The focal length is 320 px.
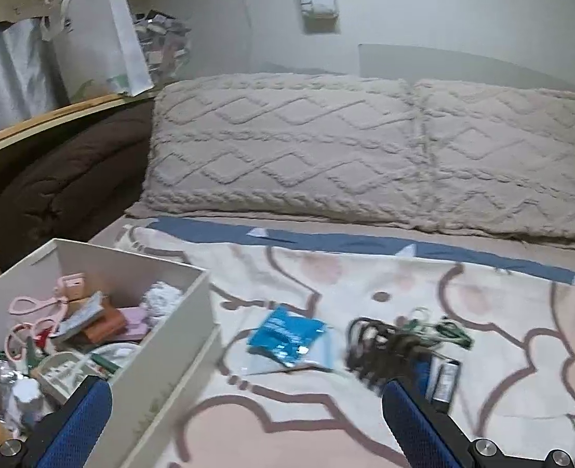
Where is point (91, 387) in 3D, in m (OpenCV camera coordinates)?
(-0.063, 0.048, 0.081)

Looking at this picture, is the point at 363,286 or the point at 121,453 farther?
the point at 363,286

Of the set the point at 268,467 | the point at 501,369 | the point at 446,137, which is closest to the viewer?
the point at 268,467

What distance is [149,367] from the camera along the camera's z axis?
21.1 centimetres

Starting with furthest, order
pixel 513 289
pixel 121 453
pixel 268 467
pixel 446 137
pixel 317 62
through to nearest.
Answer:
pixel 317 62 > pixel 446 137 > pixel 513 289 > pixel 268 467 > pixel 121 453

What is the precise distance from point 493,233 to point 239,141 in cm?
57.2

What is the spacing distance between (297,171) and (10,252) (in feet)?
1.97

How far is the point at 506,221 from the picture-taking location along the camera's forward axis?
0.56 metres

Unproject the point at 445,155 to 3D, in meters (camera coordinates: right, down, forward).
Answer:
(0.354, -0.184, 0.644)

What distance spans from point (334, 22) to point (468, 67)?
48.5cm

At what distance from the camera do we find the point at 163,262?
12.14 inches

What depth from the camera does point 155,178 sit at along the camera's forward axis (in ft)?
2.35

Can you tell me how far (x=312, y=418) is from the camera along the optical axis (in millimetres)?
256

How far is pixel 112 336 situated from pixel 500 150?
779 mm

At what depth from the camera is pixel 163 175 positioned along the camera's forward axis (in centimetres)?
70.7

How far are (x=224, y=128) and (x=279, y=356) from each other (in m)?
0.55

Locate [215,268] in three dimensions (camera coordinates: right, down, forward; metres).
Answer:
(-0.110, 0.052, 0.479)

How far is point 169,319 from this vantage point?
0.774ft

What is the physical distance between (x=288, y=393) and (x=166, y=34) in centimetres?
98.4

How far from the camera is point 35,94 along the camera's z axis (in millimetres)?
687

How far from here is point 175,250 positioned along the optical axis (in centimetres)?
51.0

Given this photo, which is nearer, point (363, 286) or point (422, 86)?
point (363, 286)

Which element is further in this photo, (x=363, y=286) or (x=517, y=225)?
(x=517, y=225)
